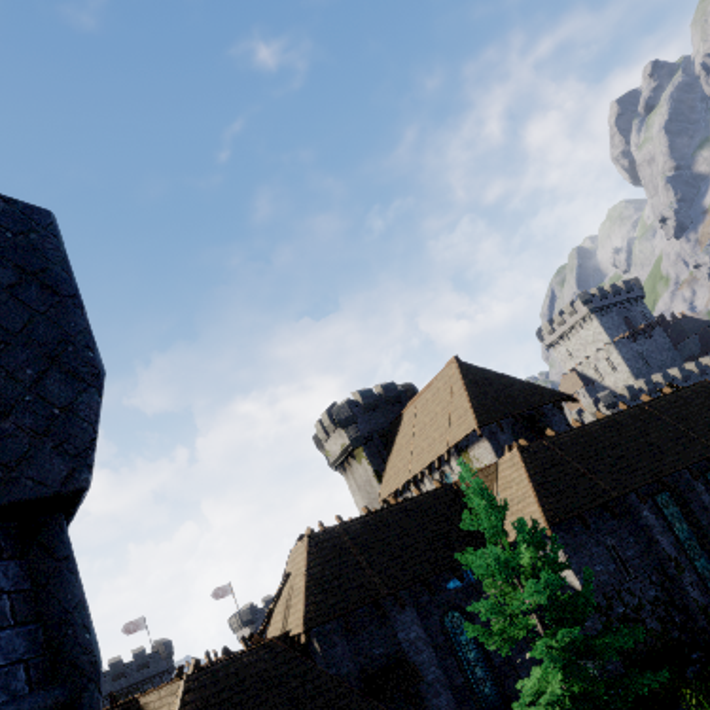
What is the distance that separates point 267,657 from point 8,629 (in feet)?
59.1

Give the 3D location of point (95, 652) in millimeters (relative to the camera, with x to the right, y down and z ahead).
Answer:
(-1212, 1395, 2644)

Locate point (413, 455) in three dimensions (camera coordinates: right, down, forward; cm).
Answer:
(397, 714, 4214)

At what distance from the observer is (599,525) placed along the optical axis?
23.0m

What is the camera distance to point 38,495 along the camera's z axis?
2662 millimetres

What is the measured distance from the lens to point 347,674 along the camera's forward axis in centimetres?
2016

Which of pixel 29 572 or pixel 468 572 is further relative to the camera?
pixel 468 572

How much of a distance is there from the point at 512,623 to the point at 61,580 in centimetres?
1543

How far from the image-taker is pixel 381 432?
49.0 metres

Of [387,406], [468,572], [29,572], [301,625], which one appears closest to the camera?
[29,572]

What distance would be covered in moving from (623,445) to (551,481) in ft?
14.2

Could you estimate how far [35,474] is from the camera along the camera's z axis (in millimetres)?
2697

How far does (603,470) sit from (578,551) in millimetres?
3839

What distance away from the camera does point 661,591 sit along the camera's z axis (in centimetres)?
2249

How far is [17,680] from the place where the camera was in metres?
2.31

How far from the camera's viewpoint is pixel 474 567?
1665 centimetres

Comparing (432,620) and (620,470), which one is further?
(620,470)

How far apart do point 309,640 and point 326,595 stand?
1.80 m

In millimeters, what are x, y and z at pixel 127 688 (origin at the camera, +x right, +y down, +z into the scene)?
(-23304, 34320, 58064)

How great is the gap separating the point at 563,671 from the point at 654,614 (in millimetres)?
9208

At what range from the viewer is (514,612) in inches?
637

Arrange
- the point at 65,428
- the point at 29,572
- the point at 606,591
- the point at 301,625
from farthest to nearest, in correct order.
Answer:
the point at 606,591, the point at 301,625, the point at 65,428, the point at 29,572

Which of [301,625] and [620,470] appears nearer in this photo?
[301,625]
